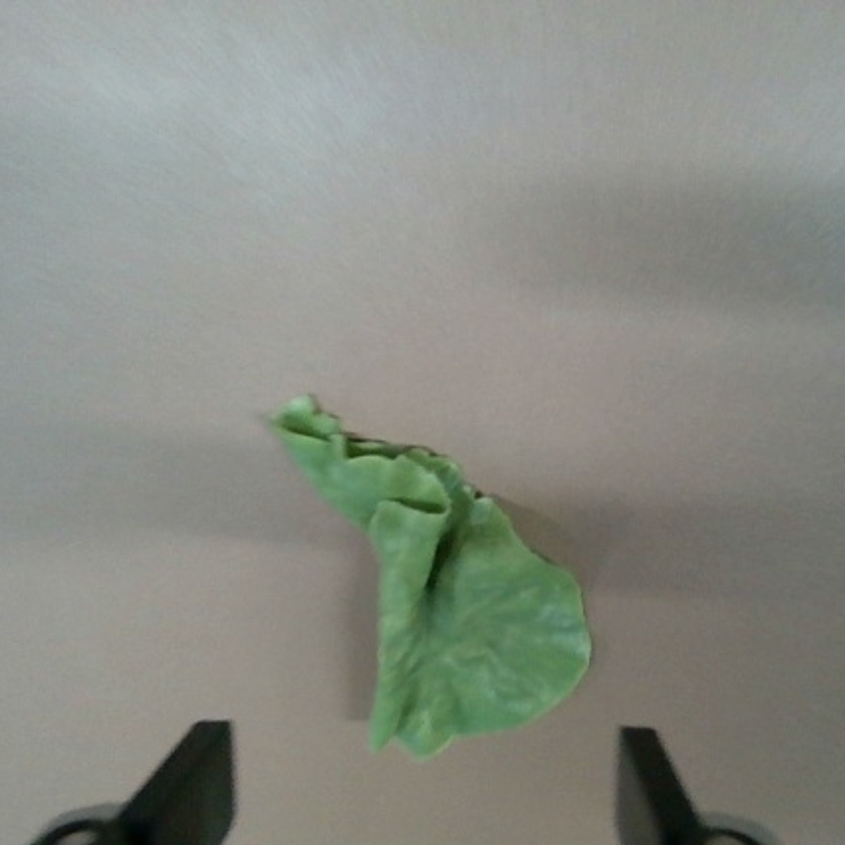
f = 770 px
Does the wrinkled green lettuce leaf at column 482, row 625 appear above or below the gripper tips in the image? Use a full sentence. In the image, the wrinkled green lettuce leaf at column 482, row 625 is above the gripper tips.
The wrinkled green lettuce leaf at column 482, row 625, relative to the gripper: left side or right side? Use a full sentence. In the photo, the wrinkled green lettuce leaf at column 482, row 625 is found to the right of the gripper.
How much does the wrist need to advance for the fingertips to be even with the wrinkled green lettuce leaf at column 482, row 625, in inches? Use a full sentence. In the gripper's forward direction, the gap from the tips to the wrinkled green lettuce leaf at column 482, row 625 measures 4.5 inches.
